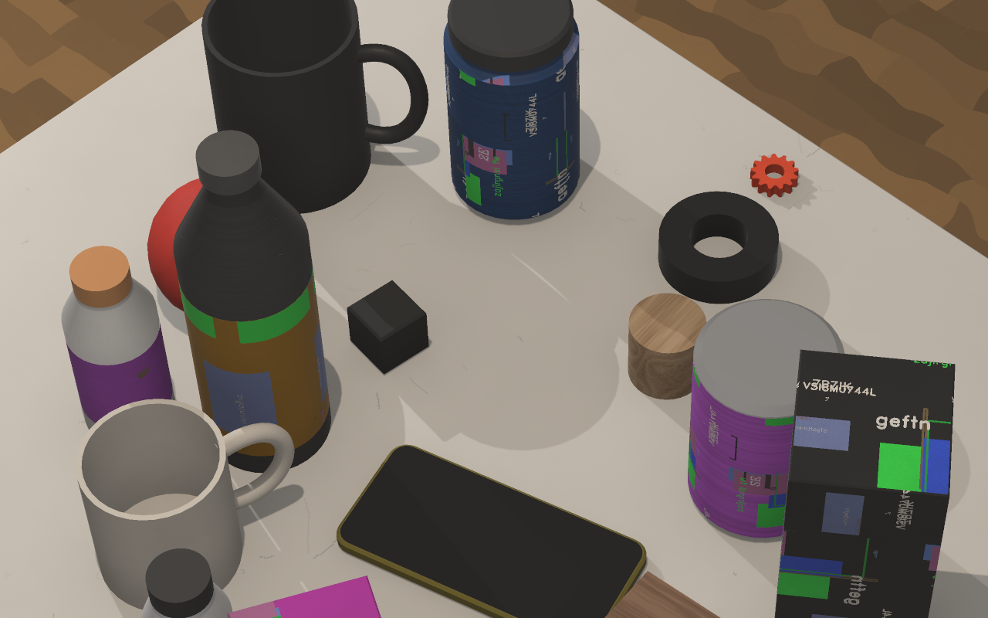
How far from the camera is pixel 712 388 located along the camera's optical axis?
50.71 inches

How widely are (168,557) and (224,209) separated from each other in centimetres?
16.7

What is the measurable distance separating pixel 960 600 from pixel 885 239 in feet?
0.788

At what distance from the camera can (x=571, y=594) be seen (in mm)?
1334

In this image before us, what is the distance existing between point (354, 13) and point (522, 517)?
0.297 meters

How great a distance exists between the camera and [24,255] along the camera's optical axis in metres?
1.498

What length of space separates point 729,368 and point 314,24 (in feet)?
1.177

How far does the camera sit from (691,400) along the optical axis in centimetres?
132.5

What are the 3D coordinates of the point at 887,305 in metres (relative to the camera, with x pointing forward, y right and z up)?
(1.457, 0.215, 0.002)

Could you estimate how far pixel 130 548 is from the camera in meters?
1.303

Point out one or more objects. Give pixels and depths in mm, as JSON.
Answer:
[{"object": "jar", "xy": [512, 104], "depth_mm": 1425}, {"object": "mug", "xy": [306, 104], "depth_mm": 1447}]

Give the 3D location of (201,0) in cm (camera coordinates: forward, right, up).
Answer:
(268.4, -29.4, 31.0)

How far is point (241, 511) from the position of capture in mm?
1382

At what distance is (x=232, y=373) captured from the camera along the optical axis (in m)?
1.334

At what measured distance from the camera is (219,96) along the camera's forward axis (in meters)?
1.465

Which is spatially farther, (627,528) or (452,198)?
(452,198)

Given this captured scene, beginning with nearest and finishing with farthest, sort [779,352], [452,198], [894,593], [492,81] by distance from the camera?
[894,593] → [779,352] → [492,81] → [452,198]

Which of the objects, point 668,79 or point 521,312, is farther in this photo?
point 668,79
